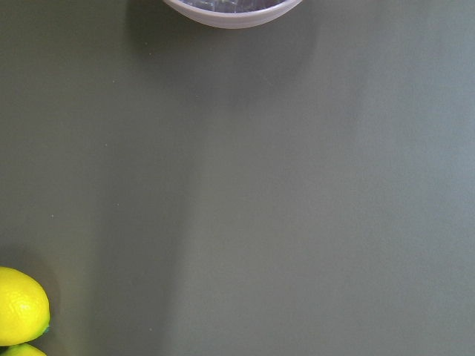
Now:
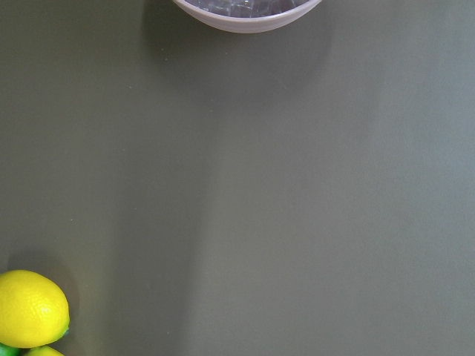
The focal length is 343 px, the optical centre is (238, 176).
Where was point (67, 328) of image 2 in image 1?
[48, 325]
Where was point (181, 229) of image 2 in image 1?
[164, 225]
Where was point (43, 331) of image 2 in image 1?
[22, 329]
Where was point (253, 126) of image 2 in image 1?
[237, 122]
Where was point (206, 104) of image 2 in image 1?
[191, 100]
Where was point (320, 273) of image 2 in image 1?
[303, 269]
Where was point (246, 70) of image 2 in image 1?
[231, 66]
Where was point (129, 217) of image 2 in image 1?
[111, 213]
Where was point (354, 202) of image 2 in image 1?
[337, 199]
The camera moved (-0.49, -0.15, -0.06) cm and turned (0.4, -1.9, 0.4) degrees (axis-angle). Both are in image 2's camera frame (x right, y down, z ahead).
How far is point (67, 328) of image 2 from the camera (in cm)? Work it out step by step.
Same point in image 1: (48, 325)
Lens distortion: small
With the camera's turn undone = (48, 325) rotated by (-0.4, 1.9, -0.4) degrees = (63, 326)
Disparity in x = 63 − 67 = -4 px, too small to triangulate
Estimated depth ≈ 36.0 cm
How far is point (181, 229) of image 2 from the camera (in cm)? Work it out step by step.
Same point in image 1: (164, 225)
Lens distortion: small
With the camera's turn undone = (164, 225) rotated by (-0.4, 1.9, -0.4) degrees = (176, 228)
Disparity in x = 176 − 181 = -5 px, too small to triangulate
Estimated depth ≈ 36.9 cm
